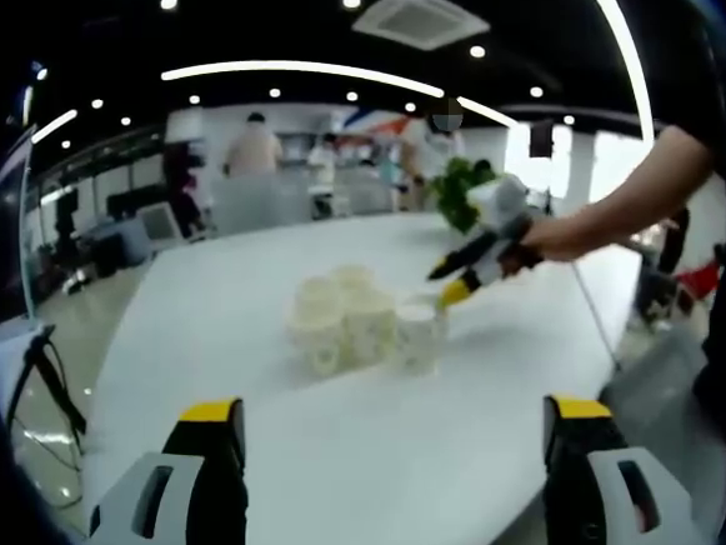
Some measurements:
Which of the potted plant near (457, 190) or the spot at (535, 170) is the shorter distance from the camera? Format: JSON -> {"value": "potted plant near (457, 190)"}
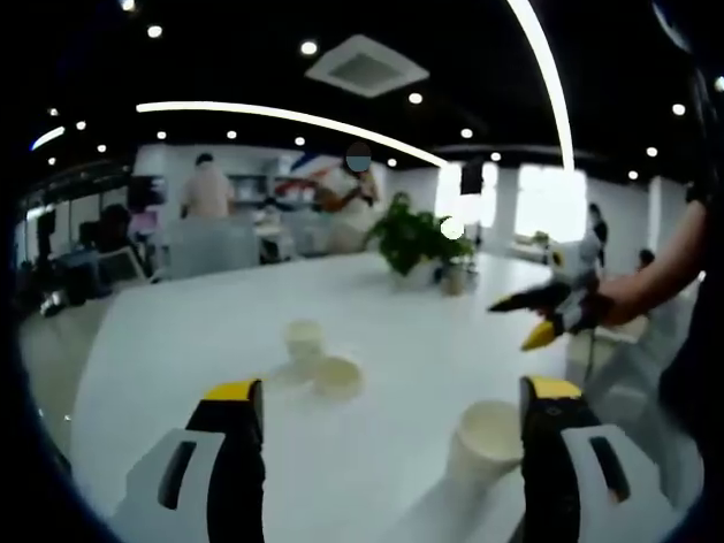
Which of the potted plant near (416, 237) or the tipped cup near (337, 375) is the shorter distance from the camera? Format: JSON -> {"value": "tipped cup"}
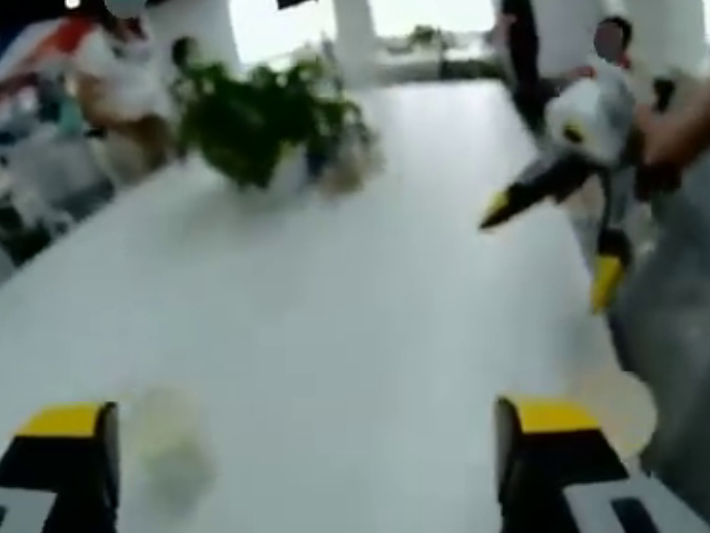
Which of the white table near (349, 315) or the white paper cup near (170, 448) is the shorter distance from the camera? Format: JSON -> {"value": "white paper cup"}
